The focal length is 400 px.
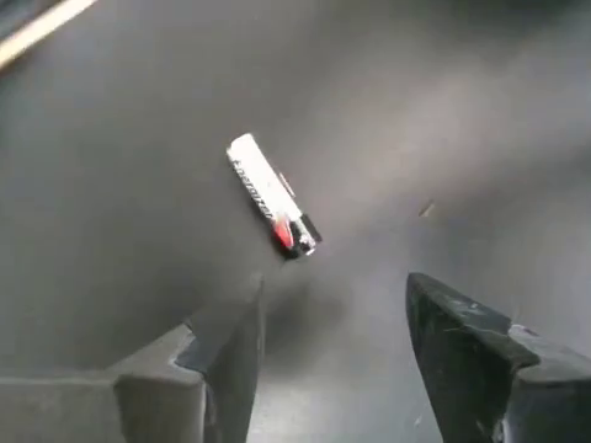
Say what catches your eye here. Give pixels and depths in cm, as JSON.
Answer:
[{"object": "loose battery", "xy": [272, 213], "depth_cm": 15.7}]

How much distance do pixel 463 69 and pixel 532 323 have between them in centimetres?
13.1

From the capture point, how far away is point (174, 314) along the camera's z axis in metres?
0.15

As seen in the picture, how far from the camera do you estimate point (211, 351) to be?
6.4 centimetres

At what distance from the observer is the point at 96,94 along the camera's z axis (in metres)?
0.16

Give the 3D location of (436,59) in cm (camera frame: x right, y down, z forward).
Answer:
(7.2, -8.2, 20.3)

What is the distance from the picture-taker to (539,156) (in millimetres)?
207

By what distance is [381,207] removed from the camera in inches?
7.11

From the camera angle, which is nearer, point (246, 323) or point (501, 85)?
point (246, 323)

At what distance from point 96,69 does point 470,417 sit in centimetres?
17.6

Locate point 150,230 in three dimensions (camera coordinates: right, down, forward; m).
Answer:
(-0.057, 0.004, 0.156)

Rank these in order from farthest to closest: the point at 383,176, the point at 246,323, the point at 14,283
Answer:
the point at 383,176
the point at 14,283
the point at 246,323

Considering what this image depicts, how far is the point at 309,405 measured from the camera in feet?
0.52

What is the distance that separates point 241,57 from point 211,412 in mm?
156

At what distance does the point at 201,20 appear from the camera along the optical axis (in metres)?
0.18

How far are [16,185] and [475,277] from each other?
19.7cm

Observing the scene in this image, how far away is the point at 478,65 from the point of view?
208mm

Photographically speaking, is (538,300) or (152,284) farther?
(538,300)
